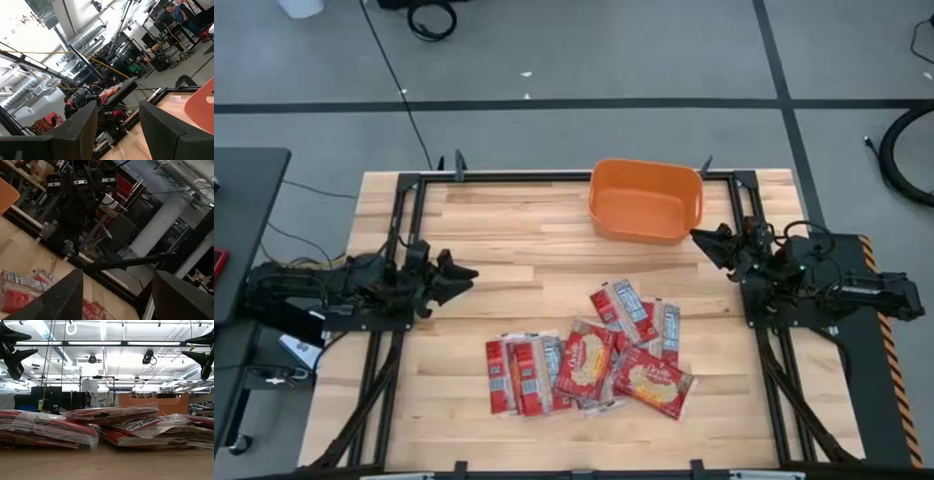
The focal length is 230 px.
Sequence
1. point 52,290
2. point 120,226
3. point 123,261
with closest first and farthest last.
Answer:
point 52,290 → point 123,261 → point 120,226

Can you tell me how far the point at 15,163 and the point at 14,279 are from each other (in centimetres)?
315.6

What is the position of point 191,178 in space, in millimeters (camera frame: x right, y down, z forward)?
(1892, -1375, 5249)

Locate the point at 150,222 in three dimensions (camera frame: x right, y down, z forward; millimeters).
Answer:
(1036, -419, 5566)

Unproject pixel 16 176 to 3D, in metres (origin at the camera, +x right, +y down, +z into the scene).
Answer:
(-1.292, -0.918, 3.261)

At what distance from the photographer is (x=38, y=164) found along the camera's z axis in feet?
11.020

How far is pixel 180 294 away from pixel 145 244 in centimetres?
559.0

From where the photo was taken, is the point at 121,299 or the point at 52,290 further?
the point at 121,299

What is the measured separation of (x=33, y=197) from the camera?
137.58 inches

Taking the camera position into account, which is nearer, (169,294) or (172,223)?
(169,294)

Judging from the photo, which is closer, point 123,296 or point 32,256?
point 32,256

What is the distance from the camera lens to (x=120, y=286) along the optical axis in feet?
2.949

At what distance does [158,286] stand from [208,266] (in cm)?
540.5

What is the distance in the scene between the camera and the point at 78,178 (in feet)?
1.966

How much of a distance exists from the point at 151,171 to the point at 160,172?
206 millimetres

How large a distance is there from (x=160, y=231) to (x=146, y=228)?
348mm

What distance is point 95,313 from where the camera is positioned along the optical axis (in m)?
0.560

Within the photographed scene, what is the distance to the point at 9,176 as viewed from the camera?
3227mm

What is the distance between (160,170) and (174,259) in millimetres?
5043

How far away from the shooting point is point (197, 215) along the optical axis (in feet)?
18.294

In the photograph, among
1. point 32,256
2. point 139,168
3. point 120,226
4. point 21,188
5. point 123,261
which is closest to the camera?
point 32,256

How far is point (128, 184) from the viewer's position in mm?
5459

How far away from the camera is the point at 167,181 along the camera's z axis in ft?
18.105
